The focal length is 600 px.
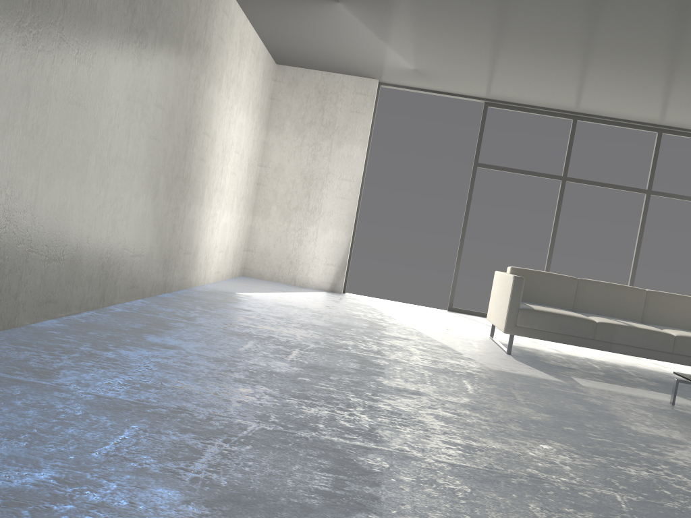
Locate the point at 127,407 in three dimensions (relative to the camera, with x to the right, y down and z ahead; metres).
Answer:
(-0.72, 0.49, 1.97)

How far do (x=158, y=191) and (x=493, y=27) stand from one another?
9.49 feet

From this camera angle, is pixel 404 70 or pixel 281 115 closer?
pixel 404 70

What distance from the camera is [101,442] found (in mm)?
1661

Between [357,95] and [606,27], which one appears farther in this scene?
[357,95]

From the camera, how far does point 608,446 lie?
97.2 inches

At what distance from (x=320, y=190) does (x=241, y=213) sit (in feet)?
3.25

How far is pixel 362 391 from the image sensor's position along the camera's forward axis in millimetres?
2686

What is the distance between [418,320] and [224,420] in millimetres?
3797

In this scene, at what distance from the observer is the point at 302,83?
6923 mm

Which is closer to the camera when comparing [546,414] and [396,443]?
[396,443]

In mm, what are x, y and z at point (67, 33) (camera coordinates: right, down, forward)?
(-1291, -1050, 2782)

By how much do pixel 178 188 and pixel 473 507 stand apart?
352 centimetres

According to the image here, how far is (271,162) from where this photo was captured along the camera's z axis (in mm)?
6974

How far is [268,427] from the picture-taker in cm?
201

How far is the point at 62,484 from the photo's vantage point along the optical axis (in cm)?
139

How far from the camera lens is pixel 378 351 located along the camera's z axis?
3718 mm

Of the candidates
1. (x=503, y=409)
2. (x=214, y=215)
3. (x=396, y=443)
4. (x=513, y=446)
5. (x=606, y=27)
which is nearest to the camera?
(x=396, y=443)

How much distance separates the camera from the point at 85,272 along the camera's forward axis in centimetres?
333

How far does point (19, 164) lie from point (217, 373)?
4.10 feet

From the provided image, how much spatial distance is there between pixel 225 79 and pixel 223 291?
186 centimetres

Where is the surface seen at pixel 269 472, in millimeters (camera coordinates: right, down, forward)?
(-209, 589, 1650)

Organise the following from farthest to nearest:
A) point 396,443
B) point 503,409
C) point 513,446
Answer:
point 503,409 > point 513,446 > point 396,443
